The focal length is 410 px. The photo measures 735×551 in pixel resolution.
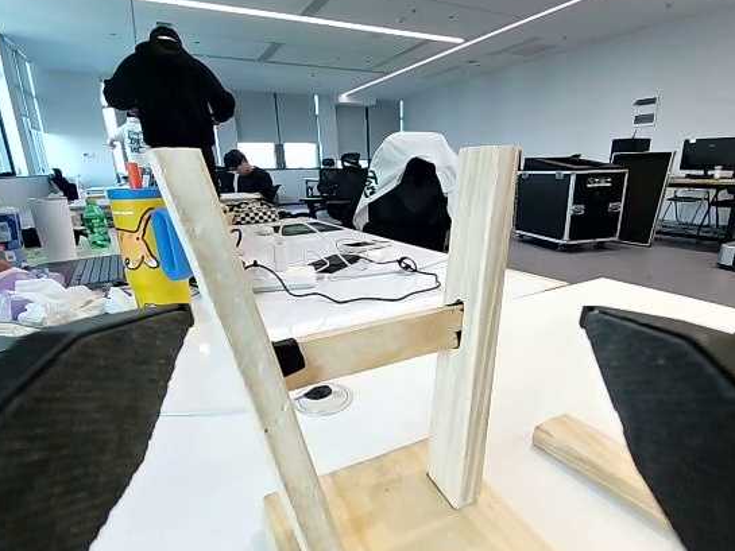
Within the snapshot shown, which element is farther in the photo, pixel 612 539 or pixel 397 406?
pixel 397 406

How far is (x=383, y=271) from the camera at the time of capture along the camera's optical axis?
90.3 cm

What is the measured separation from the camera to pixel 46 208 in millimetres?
1138

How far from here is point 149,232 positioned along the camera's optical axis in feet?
1.87

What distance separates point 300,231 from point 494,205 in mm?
1339

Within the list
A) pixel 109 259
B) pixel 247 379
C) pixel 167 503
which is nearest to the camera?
pixel 247 379

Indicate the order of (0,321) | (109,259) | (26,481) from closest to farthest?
1. (26,481)
2. (0,321)
3. (109,259)

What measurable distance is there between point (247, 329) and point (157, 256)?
0.47 m

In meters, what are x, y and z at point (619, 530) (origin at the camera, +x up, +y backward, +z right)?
(-0.160, -0.246, 0.158)

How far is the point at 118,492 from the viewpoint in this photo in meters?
0.07

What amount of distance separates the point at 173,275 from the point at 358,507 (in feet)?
1.45

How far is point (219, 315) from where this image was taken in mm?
176

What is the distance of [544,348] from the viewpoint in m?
0.50

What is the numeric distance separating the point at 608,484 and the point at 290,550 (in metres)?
0.21

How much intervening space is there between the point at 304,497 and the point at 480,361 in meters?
0.12

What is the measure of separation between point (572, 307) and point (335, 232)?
971mm

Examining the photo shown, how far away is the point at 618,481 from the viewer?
0.27 meters

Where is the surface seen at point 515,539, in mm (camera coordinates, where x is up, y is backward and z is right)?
(-147, -220, 83)

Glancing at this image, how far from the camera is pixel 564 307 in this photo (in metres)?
0.62

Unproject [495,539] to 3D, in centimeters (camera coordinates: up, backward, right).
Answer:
(-14.7, -22.1, 7.1)

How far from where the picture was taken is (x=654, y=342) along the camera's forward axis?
0.209 ft

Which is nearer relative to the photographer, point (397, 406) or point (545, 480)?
point (545, 480)

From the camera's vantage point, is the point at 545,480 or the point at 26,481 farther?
the point at 545,480
